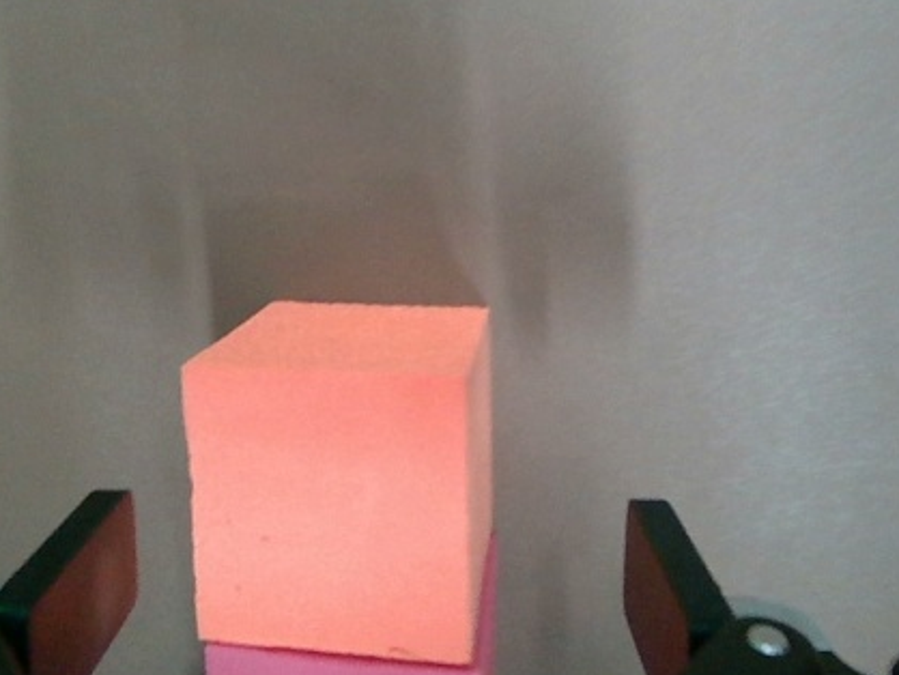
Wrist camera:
What planar nudge makes the fingers point straight at the orange block at pixel (343, 474)? Give it in cm. Format: JSON Use signs: + is right and up.
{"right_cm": -0.8, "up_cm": 1.2}
Tell me the distance from the viewpoint to the orange block at pixel (343, 474). Give it in cm. Format: JSON
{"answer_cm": 16.8}
